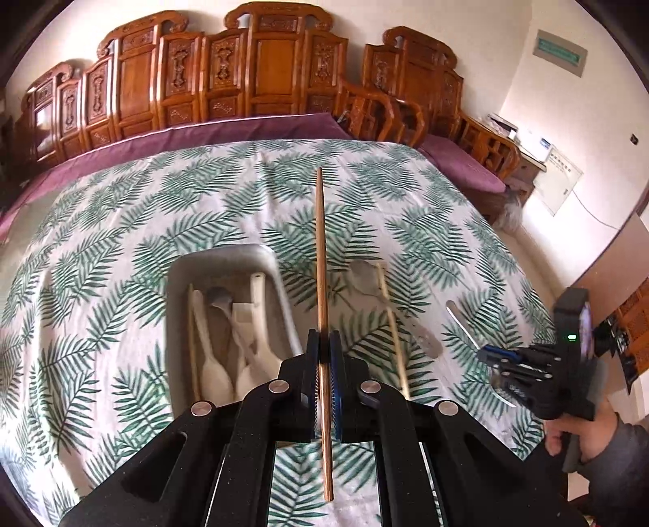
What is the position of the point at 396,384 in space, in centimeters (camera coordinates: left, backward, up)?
(-8.0, -25.1, -12.0)

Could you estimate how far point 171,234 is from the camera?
33.0cm

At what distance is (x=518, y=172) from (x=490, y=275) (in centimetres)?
132.8

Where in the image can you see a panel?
[559, 182]

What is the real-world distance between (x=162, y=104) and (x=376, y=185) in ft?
3.664

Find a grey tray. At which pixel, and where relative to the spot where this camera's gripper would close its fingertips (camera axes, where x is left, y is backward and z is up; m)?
(178, 276), offset (0.162, -0.114, 0.035)

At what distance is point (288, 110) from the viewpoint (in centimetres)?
102.4

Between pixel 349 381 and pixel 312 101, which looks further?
pixel 312 101

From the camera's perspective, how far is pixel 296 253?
0.344 m

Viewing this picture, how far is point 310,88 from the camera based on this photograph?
967 mm

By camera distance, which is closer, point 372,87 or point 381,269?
point 381,269

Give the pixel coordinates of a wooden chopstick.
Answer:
(321, 259)

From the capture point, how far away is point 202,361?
0.753ft

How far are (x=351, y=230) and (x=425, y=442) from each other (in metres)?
0.351

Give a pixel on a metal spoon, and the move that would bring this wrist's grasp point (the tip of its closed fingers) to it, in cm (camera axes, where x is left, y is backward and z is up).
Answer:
[365, 279], offset (-5.6, -20.4, 3.0)

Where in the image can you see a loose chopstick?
[391,324]

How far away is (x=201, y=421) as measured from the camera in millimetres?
61

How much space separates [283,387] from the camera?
8.1 cm

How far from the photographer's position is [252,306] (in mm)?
258

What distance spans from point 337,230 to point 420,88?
1329 millimetres

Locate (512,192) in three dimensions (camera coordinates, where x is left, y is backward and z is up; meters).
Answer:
(-1.268, -1.260, 0.562)

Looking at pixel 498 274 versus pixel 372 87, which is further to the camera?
pixel 372 87
